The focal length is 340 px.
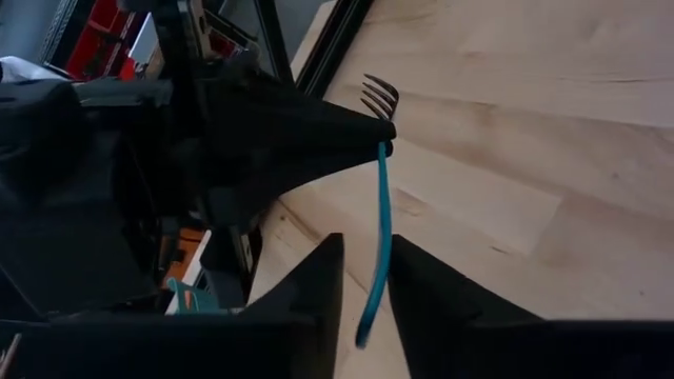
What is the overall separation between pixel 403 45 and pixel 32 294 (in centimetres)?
38.0

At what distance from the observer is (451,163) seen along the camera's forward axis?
0.906ft

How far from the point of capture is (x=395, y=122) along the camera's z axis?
1.143ft

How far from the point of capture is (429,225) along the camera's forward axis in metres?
0.27

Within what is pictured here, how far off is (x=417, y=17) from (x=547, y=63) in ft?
0.61

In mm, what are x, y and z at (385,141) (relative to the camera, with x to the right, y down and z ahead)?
(22, -24, 158)

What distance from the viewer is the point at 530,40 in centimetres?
25.9

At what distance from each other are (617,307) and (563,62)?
16.2 centimetres

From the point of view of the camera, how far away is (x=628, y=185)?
0.595 ft

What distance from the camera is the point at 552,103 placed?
22.9 cm

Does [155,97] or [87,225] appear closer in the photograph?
[87,225]

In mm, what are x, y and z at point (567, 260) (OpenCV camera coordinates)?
(129, 38, 191)

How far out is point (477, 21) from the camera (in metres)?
0.31

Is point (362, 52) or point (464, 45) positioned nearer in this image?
point (464, 45)

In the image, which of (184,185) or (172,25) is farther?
(184,185)

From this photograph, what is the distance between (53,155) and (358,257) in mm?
254

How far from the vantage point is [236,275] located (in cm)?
17.7
